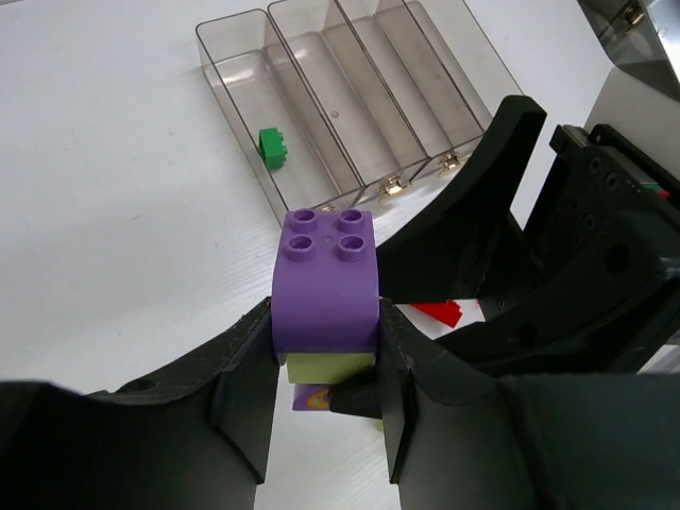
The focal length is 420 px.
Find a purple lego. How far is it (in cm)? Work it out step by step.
Pixel: (310, 397)
Edge pixels: (294, 397), (327, 397)
Span in pixels = 327 - 294 = 33 px
Physical span ≈ 1.4 cm
Distance from the camera = focal length * physical span / span in pixels = 420 * 1.4 / 33 = 17.8 cm
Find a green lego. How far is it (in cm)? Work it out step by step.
Pixel: (272, 148)
Edge pixels: (269, 128), (277, 168)
Span in pixels = sqrt((277 - 269)^2 + (168 - 128)^2) = 41 px
Physical span ≈ 4.1 cm
Distance from the camera = focal length * physical span / span in pixels = 420 * 4.1 / 41 = 42.0 cm
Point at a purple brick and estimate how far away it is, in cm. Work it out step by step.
Pixel: (324, 287)
Edge pixels: (274, 282), (378, 280)
Span in pixels = sqrt((378 - 274)^2 + (282 - 280)^2) = 104 px
Physical span ≈ 3.1 cm
Distance from the camera = focal length * physical span / span in pixels = 420 * 3.1 / 104 = 12.5 cm
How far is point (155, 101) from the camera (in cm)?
44.4
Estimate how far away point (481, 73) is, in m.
0.55
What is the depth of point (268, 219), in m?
0.44
